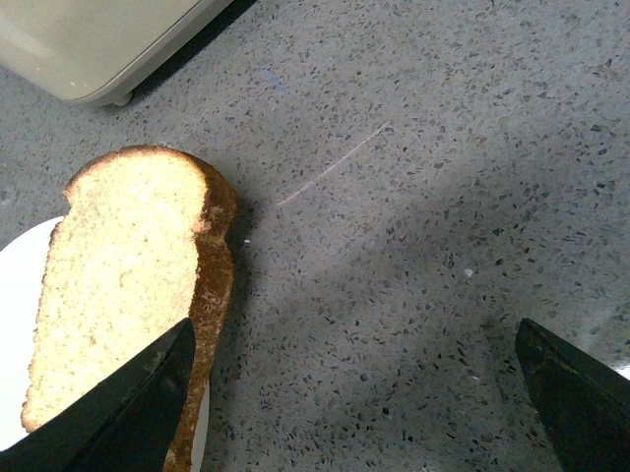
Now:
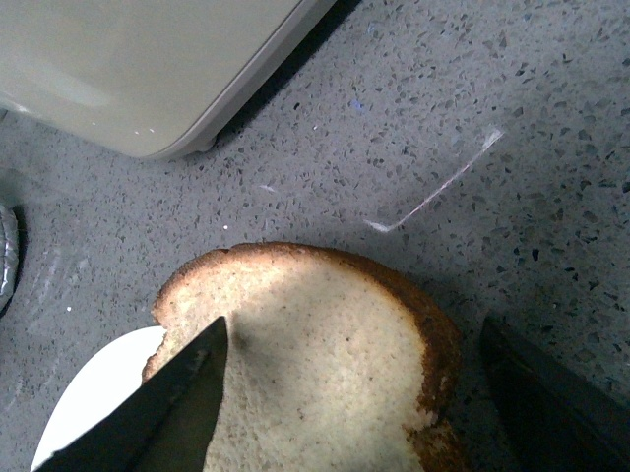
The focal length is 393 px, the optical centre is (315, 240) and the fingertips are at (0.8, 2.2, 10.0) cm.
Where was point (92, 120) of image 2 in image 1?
[37, 66]
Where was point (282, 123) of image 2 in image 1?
[177, 90]
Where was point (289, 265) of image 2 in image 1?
[151, 157]
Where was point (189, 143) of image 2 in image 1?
[108, 94]
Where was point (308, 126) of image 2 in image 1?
[194, 94]
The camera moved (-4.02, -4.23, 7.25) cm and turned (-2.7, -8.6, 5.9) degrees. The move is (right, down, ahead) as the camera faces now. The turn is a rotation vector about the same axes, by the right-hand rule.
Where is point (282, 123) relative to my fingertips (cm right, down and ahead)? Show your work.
Match in image 1: (177, 90)
Lens distortion: small
Corrected for the turn = (177, 90) rotated by (2.7, 8.6, -5.9) degrees = (223, 87)
Disparity in x = 223 − 282 = -59 px
Pixels from centre = 223 − 315 = -92 px
Depth = (focal length × move right − pixels from centre × move ahead) / disparity = (393 × (-4.02) − (-92) × 7.25) / (-59) = (-1579.86 − (-667)) / (-59) = -912.86 / (-59) = 15.5 cm
Right of the camera = (x − centre x) × depth / focal length = (282 − 315) × 15.5 / 393 = -1.3 cm
Down from the camera = (y − centre y) × depth / focal length = (123 − 240) × 15.5 / 393 = -4.6 cm
From the fingertips = (right, down, depth) − fingertips = (-1.3, -4.6, 15.5) − (0.8, 2.2, 10.0) = (-2.1, -6.8, 5.5) cm
Between the fingers? no
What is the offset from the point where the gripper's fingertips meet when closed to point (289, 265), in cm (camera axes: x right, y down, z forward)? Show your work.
Match in image 1: (151, 157)
Lens distortion: small
Corrected for the turn = (151, 157) rotated by (2.7, 8.6, -5.9) degrees = (207, 156)
Disparity in y = 156 − 265 = -109 px
Pixels from centre = 156 − 240 = -84 px
Depth = (focal length × move down − pixels from centre × move ahead) / disparity = (393 × (-4.23) − (-84) × 7.25) / (-109) = (-1662.39 − (-609)) / (-109) = -1053.39 / (-109) = 9.7 cm
Right of the camera = (x − centre x) × depth / focal length = (289 − 315) × 9.7 / 393 = -0.6 cm
Down from the camera = (y − centre y) × depth / focal length = (265 − 240) × 9.7 / 393 = 0.6 cm
From the fingertips = (right, down, depth) − fingertips = (-0.6, 0.6, 9.7) − (0.8, 2.2, 10.0) = (-1.4, -1.6, -0.3) cm
Between the fingers? maybe
